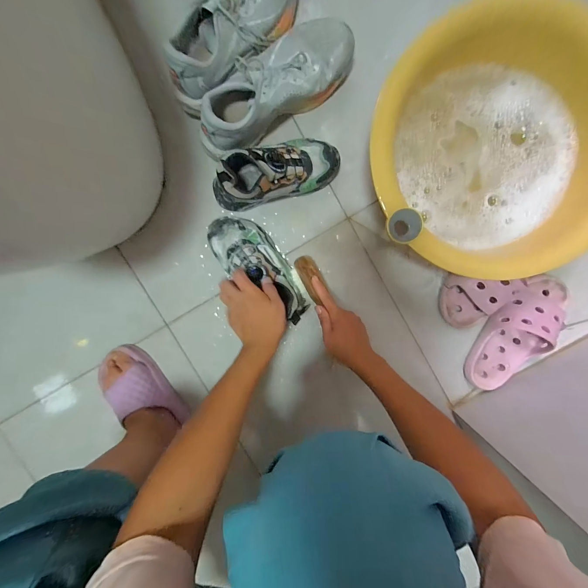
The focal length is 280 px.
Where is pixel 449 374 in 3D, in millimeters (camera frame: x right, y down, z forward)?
(300, 155, 547)

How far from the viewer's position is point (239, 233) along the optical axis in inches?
19.32

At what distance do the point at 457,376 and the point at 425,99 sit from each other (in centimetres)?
48.6

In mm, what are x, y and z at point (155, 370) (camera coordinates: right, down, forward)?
(-263, 145, 542)

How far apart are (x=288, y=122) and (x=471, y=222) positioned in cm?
36.1

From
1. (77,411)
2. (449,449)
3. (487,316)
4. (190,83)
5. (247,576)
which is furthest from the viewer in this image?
(77,411)

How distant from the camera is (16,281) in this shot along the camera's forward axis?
0.56m

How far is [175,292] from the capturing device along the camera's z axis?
557 millimetres

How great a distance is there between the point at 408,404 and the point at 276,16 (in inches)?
24.23

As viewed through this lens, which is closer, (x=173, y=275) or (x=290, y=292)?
(x=290, y=292)

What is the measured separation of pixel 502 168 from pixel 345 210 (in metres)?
0.25

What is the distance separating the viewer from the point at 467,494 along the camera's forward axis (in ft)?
0.98

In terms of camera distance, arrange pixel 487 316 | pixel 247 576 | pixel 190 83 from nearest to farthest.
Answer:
pixel 247 576 → pixel 190 83 → pixel 487 316

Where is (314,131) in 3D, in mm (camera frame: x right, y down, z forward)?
(37, -290, 508)

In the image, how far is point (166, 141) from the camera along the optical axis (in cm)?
54.0

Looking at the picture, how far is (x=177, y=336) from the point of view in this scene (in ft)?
1.81

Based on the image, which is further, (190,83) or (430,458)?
(190,83)

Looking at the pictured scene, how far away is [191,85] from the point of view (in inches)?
17.06

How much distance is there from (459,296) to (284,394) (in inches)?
14.96

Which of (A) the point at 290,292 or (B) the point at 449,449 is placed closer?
(B) the point at 449,449

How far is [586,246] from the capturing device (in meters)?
0.39

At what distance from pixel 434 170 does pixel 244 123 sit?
0.31 metres

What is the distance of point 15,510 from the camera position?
259mm
